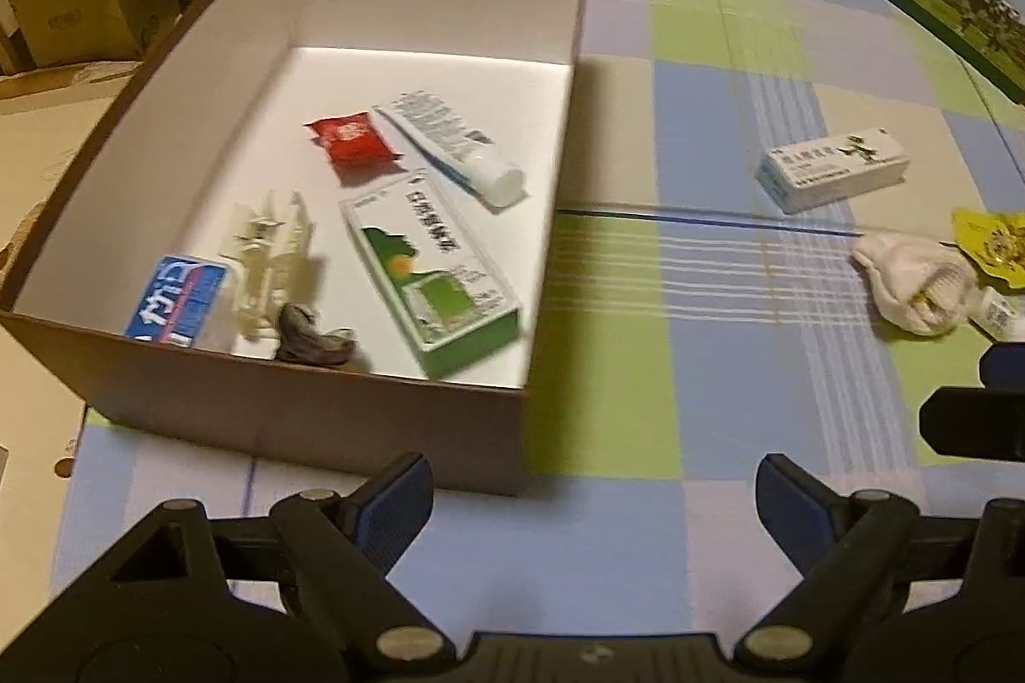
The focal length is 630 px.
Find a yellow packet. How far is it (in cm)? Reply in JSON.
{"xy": [1003, 247], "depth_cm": 41.4}
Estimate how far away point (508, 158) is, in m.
0.37
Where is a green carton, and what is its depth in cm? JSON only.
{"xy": [430, 274], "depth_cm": 31.3}
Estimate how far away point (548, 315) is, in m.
0.35
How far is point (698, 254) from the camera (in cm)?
38.6
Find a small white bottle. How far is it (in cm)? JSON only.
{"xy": [1003, 315], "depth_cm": 36.2}
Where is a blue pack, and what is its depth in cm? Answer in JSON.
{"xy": [176, 299], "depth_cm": 28.1}
